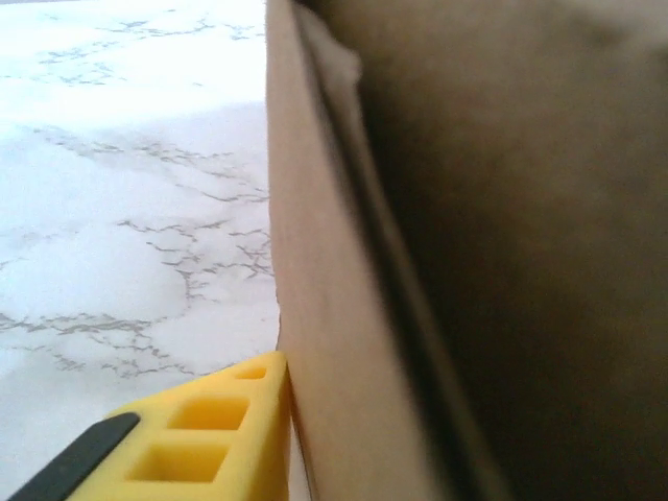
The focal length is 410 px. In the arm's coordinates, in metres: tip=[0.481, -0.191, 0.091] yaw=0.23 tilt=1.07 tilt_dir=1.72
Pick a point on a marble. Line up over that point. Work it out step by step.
Marble: pixel (138, 276)
Going straight down, the gripper lands at: (306, 425)
Offset right in the image ≈ -0.079 m
Offset up in the image ≈ 0.058 m
Image right, in the arm's axes = (cos(yaw), sin(yaw)) = (cos(0.23), sin(0.23)) = (0.974, 0.228)
Image up, in the arm's axes = (-sin(yaw), cos(yaw)) = (-0.228, 0.974)
Move = offset right × image right + offset up × image up = -0.079 × (0.974, 0.228) + 0.058 × (-0.228, 0.974) = (-0.090, 0.038) m
New position = tip + move = (0.481, -0.191) + (-0.090, 0.038) = (0.391, -0.153) m
Length of the move = √((-0.090)² + 0.038²) = 0.098 m
Lined up before moving (within 0.02 m)? 0.098 ≥ 0.02, so no
